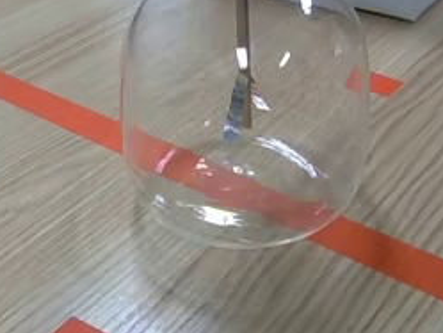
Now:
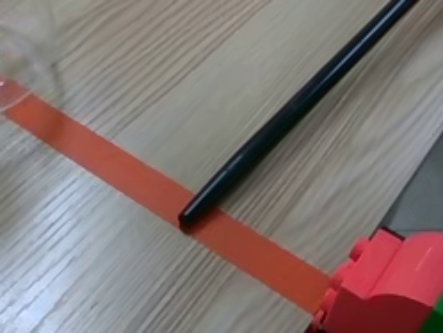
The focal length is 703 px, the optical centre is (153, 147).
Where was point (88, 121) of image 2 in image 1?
[422, 243]
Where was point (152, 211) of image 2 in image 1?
out of view
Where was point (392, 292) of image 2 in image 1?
out of view
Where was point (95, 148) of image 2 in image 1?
out of view
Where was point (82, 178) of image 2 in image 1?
out of view
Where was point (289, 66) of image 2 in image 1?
out of view
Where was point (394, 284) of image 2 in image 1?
out of view
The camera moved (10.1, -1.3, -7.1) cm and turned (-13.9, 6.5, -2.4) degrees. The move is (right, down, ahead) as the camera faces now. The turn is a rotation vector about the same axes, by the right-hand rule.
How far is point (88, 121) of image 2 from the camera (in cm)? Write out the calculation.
Same point in image 1: (422, 243)
Lens distortion: small
Corrected for the turn = (422, 243) rotated by (13.9, -6.5, 2.4) degrees = (332, 80)
Shift in x = 332 - 88 = 244 px
Pixels from centre = 332 - 153 = 179 px
Depth = (focal length × move right - pixels from centre × move ahead) / shift = (703 × 10.1 - 179 × (-7.1)) / 244 = (7100.3 - (-1270.9)) / 244 = 8371.2 / 244 = 34.3 cm
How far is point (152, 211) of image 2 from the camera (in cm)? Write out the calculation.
Same point in image 1: out of view, so can't triangulate
Estimated depth ≈ 30.7 cm
